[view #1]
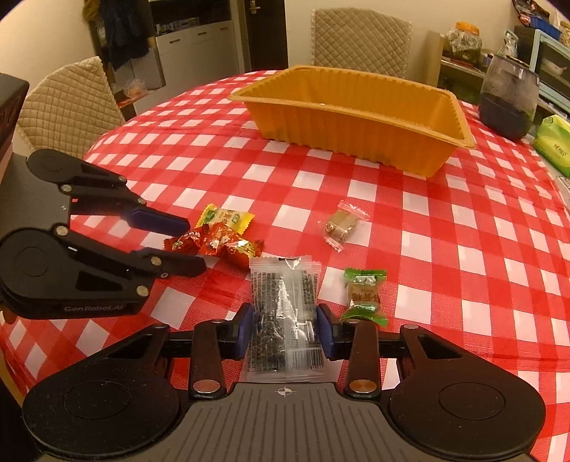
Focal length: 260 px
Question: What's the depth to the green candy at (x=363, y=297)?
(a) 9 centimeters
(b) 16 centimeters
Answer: b

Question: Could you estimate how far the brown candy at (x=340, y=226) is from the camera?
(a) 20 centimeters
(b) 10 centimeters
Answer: a

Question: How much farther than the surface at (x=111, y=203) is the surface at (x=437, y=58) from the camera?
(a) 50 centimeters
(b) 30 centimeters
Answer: a

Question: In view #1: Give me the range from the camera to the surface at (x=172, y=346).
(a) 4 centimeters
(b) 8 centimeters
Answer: b

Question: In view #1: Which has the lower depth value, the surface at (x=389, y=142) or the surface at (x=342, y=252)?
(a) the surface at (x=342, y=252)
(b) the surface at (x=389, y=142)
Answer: a

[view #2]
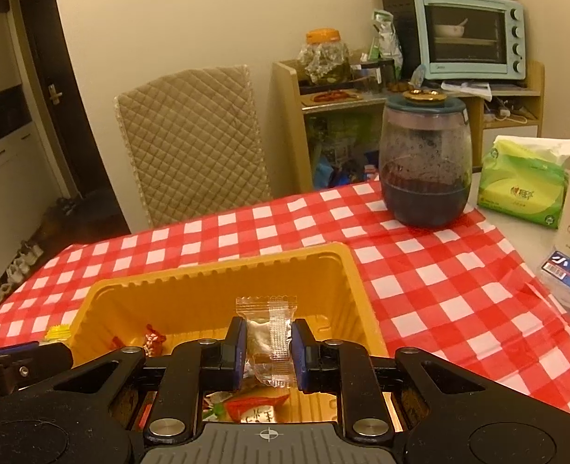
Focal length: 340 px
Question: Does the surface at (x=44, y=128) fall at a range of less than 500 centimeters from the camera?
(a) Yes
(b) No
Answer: a

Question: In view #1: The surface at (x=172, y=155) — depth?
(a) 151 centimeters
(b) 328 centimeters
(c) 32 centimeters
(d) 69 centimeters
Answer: c

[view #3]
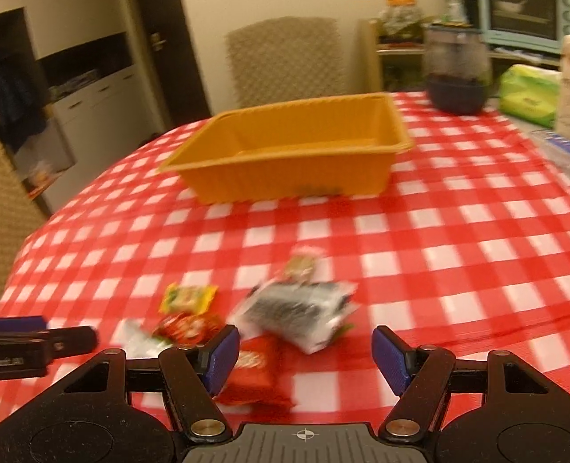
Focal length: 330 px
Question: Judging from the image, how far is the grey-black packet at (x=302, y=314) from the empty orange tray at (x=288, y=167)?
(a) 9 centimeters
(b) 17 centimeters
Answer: b

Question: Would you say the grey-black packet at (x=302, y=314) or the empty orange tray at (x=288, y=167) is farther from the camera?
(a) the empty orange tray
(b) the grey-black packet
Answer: a

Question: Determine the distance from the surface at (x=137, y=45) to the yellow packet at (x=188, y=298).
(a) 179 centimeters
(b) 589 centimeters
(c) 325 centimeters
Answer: c

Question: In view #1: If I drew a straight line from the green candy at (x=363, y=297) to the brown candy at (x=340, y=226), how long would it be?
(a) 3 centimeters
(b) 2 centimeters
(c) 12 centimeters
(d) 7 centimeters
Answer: d

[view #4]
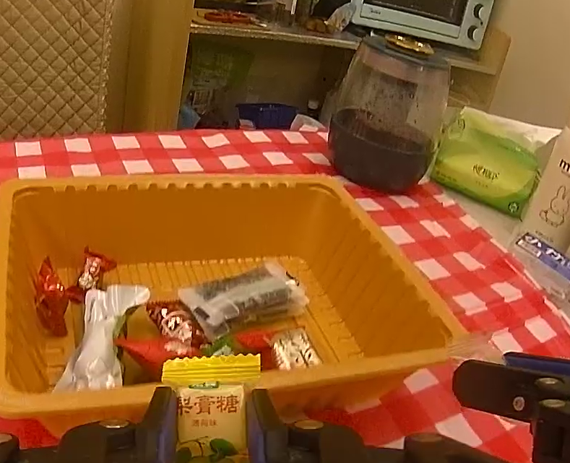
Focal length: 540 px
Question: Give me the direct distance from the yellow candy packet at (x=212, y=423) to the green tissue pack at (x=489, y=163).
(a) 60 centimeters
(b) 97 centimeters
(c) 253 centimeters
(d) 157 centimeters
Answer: a

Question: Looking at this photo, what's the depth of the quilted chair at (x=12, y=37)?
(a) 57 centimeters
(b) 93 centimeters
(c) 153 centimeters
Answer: b

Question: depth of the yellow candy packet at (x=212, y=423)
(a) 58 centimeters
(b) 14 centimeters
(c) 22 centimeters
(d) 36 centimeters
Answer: b

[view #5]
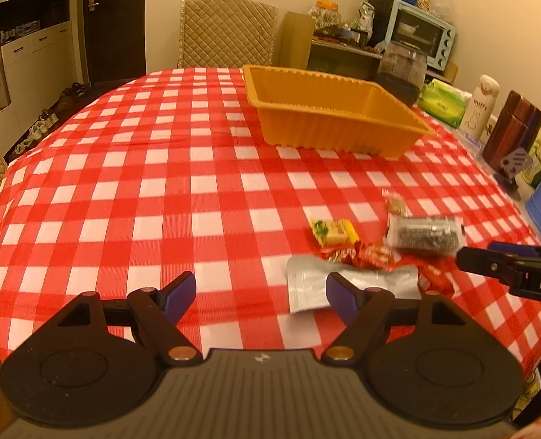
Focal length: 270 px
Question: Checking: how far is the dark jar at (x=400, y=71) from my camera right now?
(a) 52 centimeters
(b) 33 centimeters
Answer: a

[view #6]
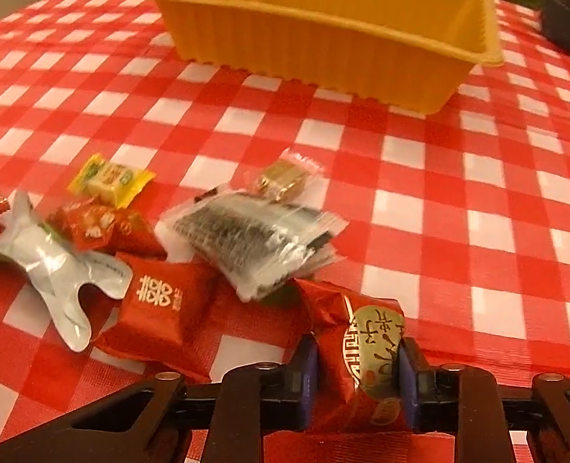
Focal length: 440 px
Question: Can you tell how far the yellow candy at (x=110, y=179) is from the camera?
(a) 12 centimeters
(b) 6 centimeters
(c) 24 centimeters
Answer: c

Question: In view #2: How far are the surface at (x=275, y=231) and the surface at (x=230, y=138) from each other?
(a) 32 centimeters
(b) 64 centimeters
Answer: b

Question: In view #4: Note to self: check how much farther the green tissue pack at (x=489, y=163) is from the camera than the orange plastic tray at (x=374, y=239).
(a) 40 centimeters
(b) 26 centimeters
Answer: b

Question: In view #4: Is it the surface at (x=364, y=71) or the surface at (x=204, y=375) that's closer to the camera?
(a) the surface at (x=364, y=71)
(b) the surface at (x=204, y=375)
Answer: b

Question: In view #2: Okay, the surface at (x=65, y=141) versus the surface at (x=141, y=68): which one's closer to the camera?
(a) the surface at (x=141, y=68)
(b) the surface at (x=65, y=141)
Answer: a

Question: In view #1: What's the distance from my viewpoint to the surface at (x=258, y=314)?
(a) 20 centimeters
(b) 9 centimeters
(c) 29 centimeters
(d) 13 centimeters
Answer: d

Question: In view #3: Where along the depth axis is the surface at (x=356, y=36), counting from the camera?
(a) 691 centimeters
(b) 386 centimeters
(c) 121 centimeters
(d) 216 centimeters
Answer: c

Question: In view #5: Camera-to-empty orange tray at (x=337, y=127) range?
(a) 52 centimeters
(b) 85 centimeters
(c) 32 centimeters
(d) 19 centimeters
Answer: c

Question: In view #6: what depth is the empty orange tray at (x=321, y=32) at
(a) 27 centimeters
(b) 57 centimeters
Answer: a

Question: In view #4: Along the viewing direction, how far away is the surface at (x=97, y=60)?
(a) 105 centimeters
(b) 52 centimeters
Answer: a

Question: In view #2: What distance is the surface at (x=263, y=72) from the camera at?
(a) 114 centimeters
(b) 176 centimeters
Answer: a

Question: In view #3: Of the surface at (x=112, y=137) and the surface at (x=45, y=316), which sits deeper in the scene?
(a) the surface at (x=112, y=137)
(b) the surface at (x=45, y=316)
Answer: a

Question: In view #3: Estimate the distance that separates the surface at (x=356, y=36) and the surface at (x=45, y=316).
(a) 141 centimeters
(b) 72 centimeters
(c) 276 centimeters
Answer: a

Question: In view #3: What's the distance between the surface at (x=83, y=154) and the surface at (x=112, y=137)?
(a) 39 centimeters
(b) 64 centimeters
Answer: a

